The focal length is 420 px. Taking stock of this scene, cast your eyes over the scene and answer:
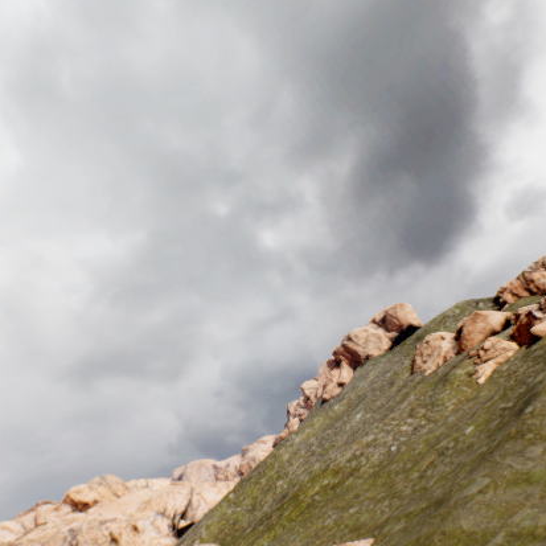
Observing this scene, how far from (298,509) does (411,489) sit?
2469 centimetres

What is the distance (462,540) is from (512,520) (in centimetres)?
153

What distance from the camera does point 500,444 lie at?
16.9 metres

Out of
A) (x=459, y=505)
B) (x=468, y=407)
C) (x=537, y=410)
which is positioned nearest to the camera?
(x=459, y=505)

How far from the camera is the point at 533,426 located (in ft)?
54.1

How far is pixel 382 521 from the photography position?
22.0m

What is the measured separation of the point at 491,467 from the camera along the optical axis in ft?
50.2

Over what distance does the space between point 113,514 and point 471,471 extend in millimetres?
76092

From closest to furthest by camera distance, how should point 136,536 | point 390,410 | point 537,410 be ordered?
point 537,410 < point 390,410 < point 136,536

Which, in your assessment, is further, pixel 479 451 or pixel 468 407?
pixel 468 407

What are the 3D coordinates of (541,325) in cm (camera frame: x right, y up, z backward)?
(2118, -433, -3249)

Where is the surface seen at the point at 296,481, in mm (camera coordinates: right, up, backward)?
(3869, -33501, -64808)

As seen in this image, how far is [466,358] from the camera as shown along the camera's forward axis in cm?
5895

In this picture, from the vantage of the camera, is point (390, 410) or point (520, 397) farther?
point (390, 410)

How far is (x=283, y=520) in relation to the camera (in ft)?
146

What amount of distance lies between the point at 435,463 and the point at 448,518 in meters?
14.3

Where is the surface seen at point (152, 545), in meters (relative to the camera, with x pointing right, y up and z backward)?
(-21.34, -48.85, -72.51)

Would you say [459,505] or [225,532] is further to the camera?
[225,532]

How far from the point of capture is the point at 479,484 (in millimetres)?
14414

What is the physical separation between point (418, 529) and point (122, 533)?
72.7m

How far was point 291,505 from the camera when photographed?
47989mm

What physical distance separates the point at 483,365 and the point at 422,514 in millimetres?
39720

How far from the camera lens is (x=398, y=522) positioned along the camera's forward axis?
19.0 m
